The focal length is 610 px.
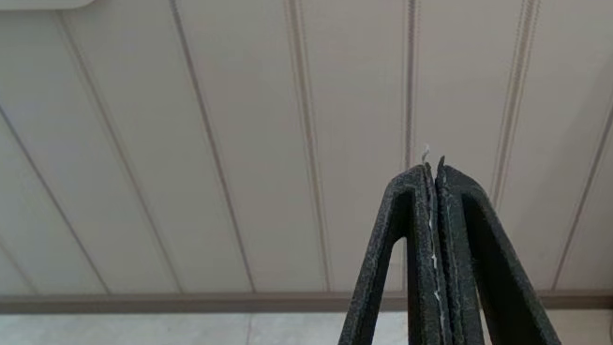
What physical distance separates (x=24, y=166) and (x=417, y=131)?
51.5 cm

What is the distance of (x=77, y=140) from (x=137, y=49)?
0.571ft

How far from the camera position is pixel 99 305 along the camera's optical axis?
1.082 m

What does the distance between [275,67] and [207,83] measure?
3.29 inches

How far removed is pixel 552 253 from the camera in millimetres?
913

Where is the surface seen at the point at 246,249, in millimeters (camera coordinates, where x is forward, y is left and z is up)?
(965, 86, -118)

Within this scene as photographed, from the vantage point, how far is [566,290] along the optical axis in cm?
97.6

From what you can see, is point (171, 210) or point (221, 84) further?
point (171, 210)

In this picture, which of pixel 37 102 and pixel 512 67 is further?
pixel 37 102

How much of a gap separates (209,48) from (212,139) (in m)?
0.135

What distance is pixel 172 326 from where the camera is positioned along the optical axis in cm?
105.3

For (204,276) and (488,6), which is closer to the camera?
(488,6)

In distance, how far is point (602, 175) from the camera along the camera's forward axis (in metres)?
0.788

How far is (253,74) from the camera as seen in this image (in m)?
0.732

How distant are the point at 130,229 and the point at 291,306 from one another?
28.7 centimetres

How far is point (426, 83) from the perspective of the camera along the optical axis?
28.17 inches

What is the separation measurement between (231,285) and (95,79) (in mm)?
421

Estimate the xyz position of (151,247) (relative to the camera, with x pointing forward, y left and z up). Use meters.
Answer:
(0.976, 0.230, -0.114)

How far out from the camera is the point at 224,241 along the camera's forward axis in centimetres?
95.3

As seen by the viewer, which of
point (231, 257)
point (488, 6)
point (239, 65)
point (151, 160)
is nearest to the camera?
point (488, 6)

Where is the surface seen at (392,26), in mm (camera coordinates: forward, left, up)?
(668, -94, 155)

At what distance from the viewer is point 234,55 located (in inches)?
28.14

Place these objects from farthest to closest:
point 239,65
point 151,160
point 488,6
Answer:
point 151,160, point 239,65, point 488,6
